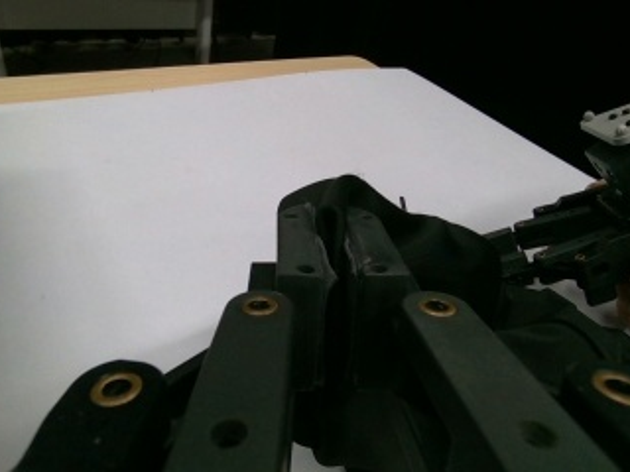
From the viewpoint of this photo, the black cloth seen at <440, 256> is 6.7 inches away.
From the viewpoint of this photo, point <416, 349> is 2.7 inches away.
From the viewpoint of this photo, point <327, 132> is 17.7 inches away.
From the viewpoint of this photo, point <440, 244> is 6.7 inches away.
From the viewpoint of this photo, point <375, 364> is 3.4 inches away.
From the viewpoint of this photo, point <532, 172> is 19.3 inches away.
